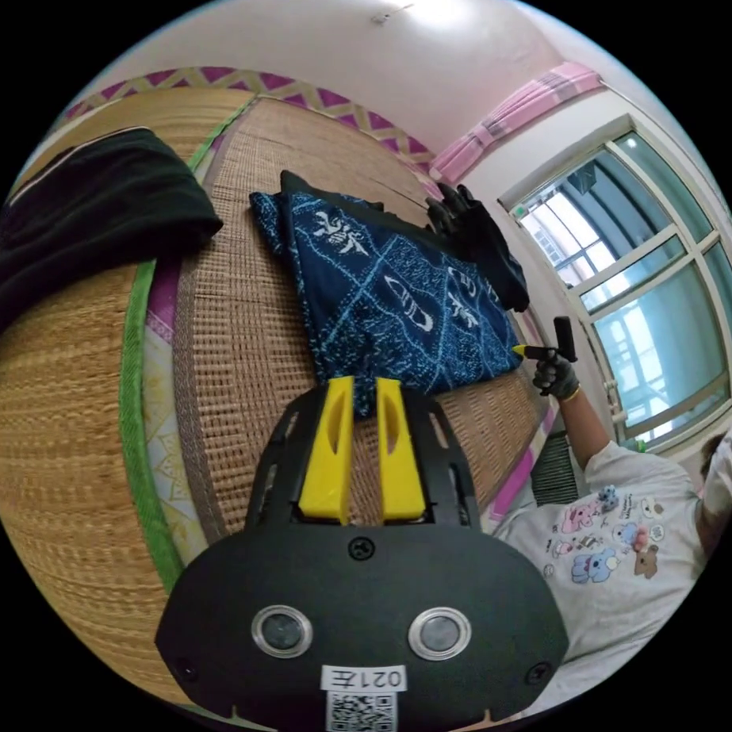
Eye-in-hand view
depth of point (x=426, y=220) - 51.3 cm
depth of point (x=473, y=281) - 40.6 cm
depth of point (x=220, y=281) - 14.5 cm
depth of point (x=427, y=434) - 8.3 cm
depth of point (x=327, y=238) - 19.8 cm
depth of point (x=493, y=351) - 34.1 cm
